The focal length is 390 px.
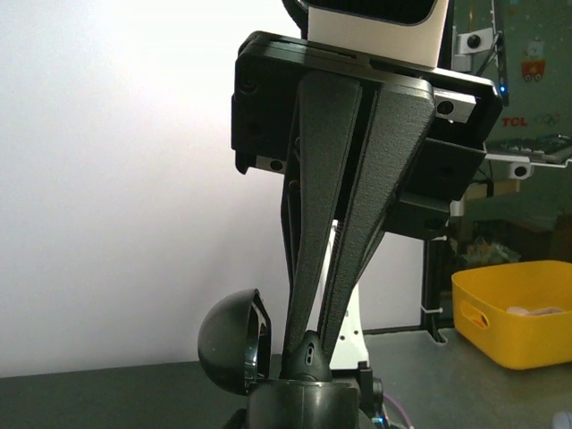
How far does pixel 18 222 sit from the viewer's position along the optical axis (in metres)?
0.736

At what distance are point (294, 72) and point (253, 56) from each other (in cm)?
1.6

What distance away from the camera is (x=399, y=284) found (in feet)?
2.705

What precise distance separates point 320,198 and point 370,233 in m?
0.020

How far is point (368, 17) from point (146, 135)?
0.666 m

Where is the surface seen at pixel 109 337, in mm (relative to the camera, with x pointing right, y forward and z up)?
(-357, 795, -249)

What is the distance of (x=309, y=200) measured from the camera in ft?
0.399

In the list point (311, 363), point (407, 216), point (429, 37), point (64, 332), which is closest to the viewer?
point (311, 363)

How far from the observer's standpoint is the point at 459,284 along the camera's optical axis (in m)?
0.812

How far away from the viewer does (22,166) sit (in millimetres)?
716

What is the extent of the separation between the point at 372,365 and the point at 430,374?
10.4cm

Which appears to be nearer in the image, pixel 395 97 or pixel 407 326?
pixel 395 97

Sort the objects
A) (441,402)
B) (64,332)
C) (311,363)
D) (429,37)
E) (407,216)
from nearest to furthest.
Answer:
(311,363), (429,37), (407,216), (441,402), (64,332)

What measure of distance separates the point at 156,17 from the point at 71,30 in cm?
14.6

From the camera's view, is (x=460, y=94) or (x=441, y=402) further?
(x=441, y=402)

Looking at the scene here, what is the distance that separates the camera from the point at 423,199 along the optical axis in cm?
16.4

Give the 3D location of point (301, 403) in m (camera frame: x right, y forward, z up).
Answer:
(0.003, 0.076, -0.037)

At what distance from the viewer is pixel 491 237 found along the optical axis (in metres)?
2.831

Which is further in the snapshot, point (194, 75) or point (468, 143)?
point (194, 75)

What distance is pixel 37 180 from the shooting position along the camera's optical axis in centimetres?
72.3

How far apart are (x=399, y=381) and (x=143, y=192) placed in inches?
22.74

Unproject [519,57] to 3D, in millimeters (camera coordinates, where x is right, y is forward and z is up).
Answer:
(1531, 2475, 1027)

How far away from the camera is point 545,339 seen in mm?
647
